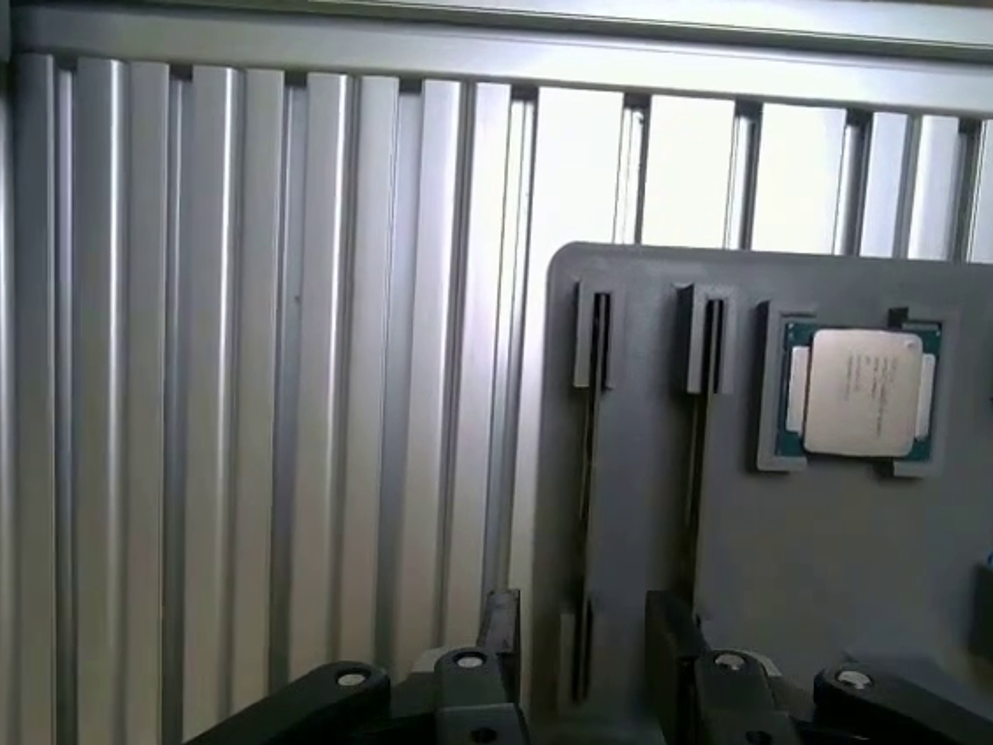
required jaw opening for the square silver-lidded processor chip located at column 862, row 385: 38 millimeters
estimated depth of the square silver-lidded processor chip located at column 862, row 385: 230 millimeters
